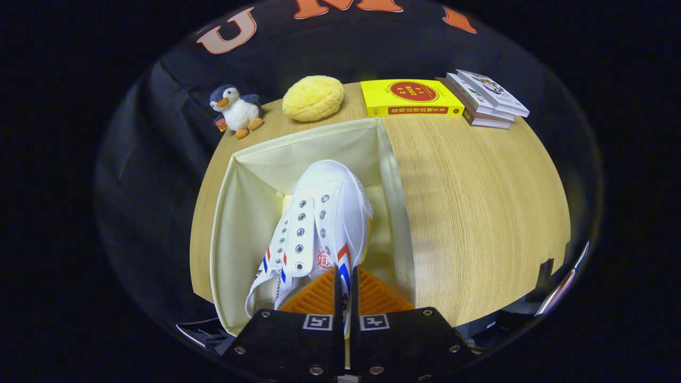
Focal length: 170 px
From where the picture was taken, the toy penguin at column 234, row 109 is about 381 mm away.
Of the two, the yellow bun-shaped plush at column 313, row 97 and the wooden table at column 478, row 213, the one nearest the camera is the wooden table.
The open cream fabric storage box at column 242, row 213 lies at roughly 203 mm from the camera.
The yellow book at column 410, row 97 appears at a camera distance of 354 mm.
The image puts the spot at column 279, row 74 at a depth of 499 mm.
From where the picture was taken, the spot at column 393, row 136 is about 357 mm away.
The direct distance between the yellow book at column 410, row 97 and the spot at column 273, row 111 works out to 446 mm.
Seen from the camera, the spot at column 234, row 106 lies at a depth of 374 mm.
